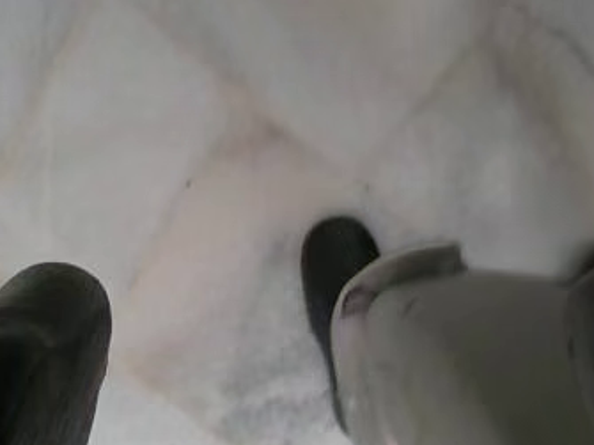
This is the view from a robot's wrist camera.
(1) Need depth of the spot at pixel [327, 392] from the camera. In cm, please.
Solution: 60.2 cm.
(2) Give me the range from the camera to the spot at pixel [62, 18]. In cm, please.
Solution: 58.4 cm.
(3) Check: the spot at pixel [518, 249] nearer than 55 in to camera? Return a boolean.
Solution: True
